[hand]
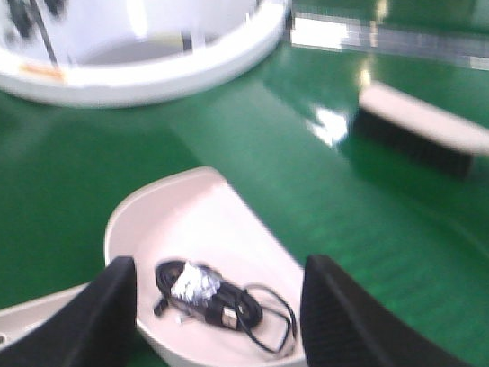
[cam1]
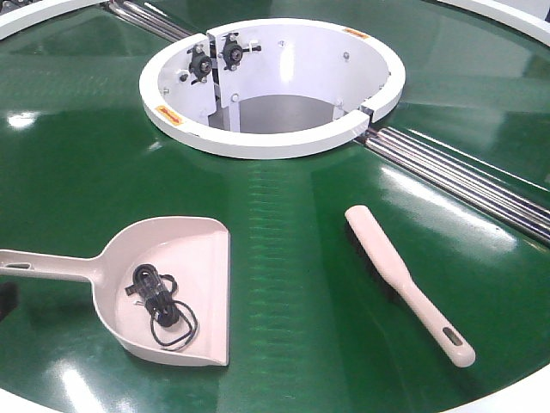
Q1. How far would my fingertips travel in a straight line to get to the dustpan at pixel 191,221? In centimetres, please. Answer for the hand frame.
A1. 34.4 centimetres.

